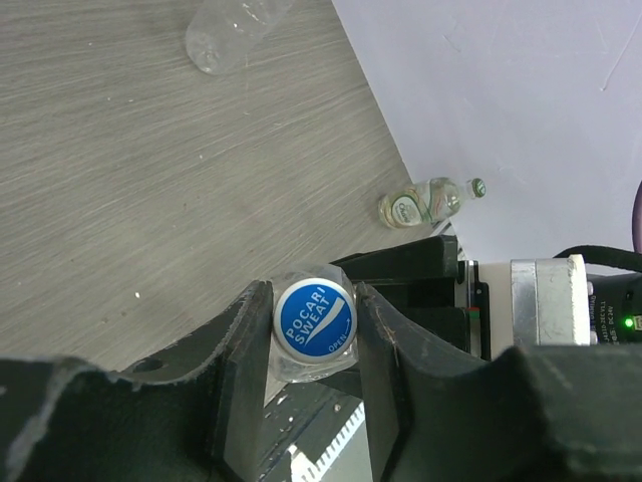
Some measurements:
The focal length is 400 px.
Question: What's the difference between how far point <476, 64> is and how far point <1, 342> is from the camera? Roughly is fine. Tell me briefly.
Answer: By about 300 mm.

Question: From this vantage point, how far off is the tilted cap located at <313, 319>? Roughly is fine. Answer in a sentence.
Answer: The tilted cap located at <313, 319> sits about 133 mm away.

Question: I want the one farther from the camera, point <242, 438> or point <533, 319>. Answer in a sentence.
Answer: Point <533, 319> is more distant.

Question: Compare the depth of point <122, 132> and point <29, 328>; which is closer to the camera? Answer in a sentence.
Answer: Pretty sure it's point <29, 328>.

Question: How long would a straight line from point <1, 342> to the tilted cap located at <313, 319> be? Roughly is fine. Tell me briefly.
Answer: Roughly 321 mm.

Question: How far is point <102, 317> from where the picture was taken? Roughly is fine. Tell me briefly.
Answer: Roughly 367 mm.

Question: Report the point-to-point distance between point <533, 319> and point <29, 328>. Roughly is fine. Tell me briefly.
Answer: ~377 mm

